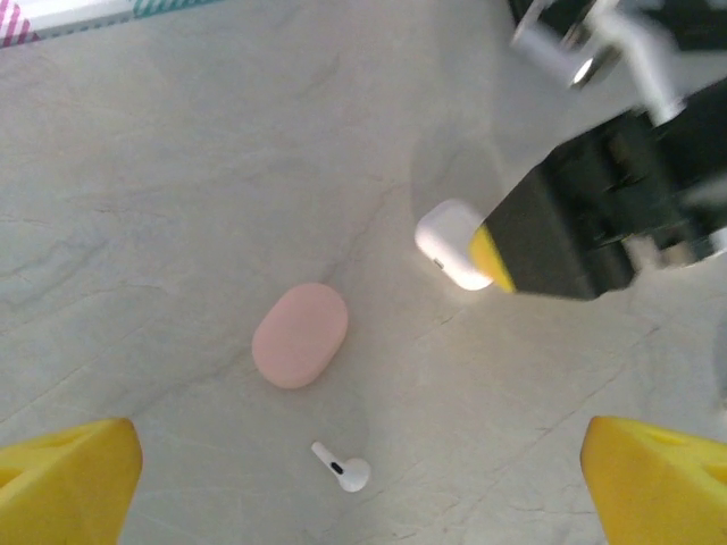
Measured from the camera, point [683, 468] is 0.07 metres away.
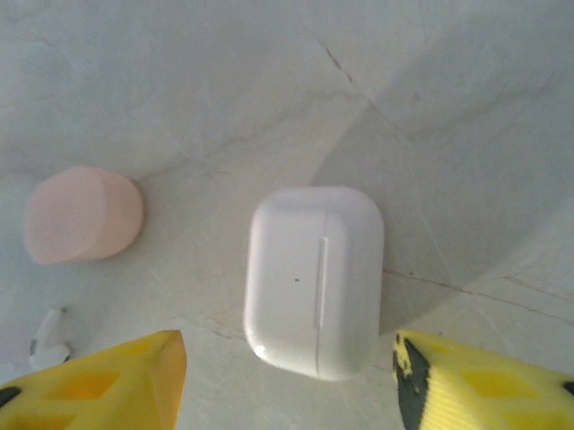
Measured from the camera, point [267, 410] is 0.13 metres away.
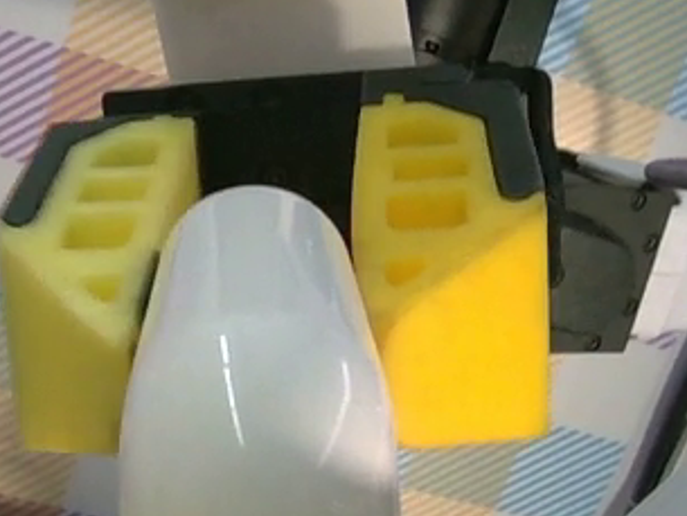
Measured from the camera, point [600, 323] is 0.28 metres away.
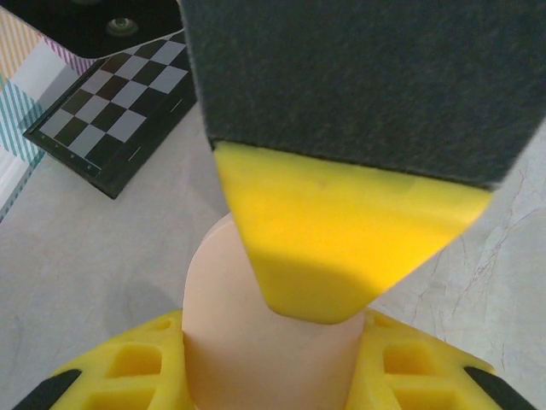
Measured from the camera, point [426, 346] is 0.07 metres away.
